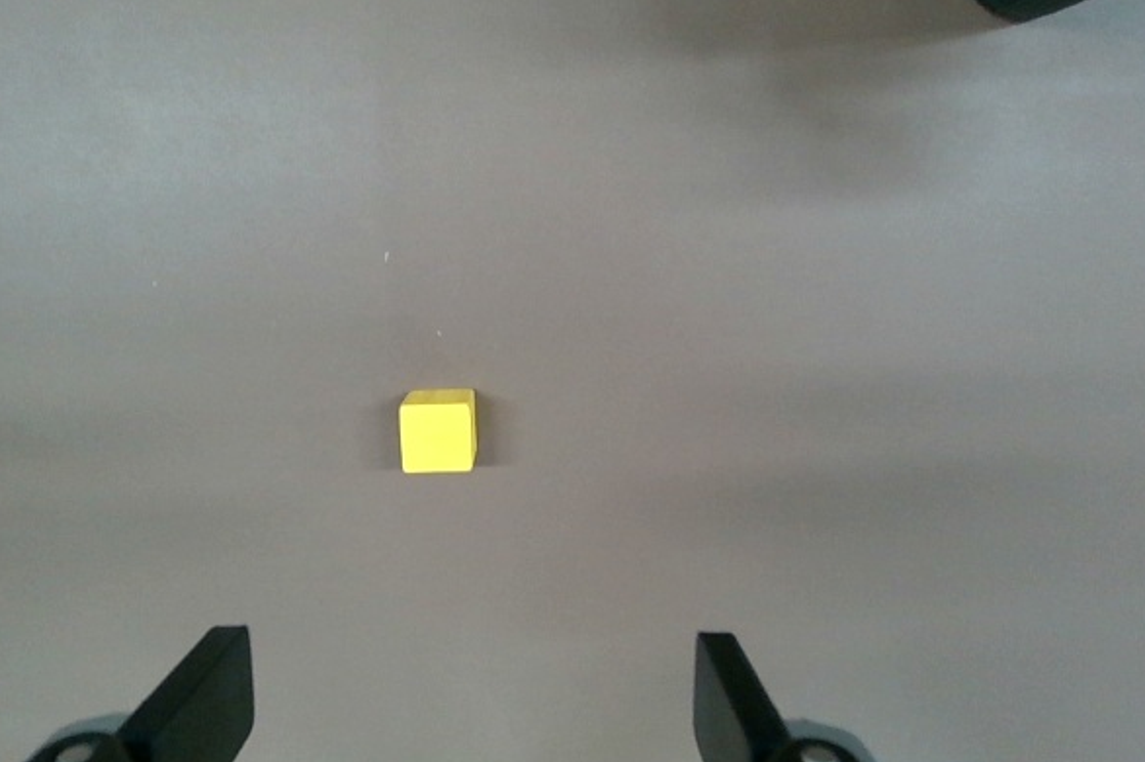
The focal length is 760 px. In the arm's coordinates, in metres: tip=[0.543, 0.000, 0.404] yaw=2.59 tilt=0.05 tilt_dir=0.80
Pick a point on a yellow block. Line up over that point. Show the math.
Yellow block: at (438, 432)
Going straight down, the gripper lands at: (517, 364)
Offset right in the image ≈ -0.054 m
Offset up in the image ≈ -0.040 m
Image right, in the arm's axes = (cos(yaw), sin(yaw)) = (cos(2.59), sin(2.59)) = (-0.852, 0.524)
Image up, in the arm's axes = (-sin(yaw), cos(yaw)) = (-0.524, -0.852)
Move = offset right * image right + offset up * image up = -0.054 * (-0.852, 0.524) + (-0.040) * (-0.524, -0.852) = (0.067, 0.006) m
Goal = tip + move = (0.543, 0.000) + (0.067, 0.006) = (0.610, 0.006) m
Distance to move = sqrt(0.067^2 + 0.006^2) = 0.067 m
Already lined up (within 0.02 m)? 0.067 >= 0.02, so no
